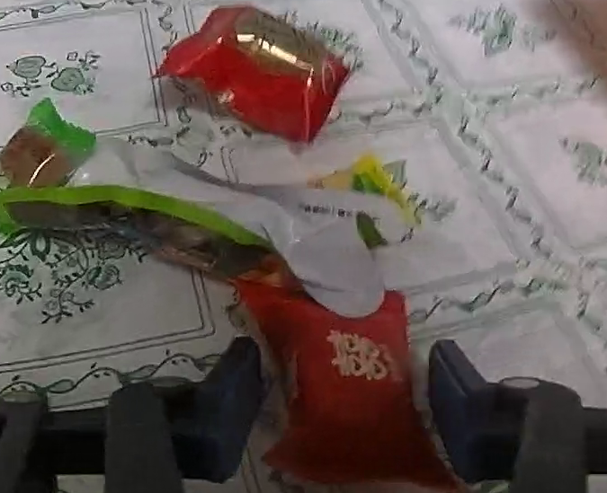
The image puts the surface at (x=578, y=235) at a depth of 216 millimeters.
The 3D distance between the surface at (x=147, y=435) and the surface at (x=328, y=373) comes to 64 millimeters.
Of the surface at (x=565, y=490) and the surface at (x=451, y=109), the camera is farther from the surface at (x=451, y=109).
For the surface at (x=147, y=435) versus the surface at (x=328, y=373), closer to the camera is the surface at (x=147, y=435).
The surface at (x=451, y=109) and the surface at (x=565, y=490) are 202 millimeters apart.
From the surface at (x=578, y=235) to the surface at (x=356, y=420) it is 121 millimeters.
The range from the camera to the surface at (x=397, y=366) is 149 millimeters.
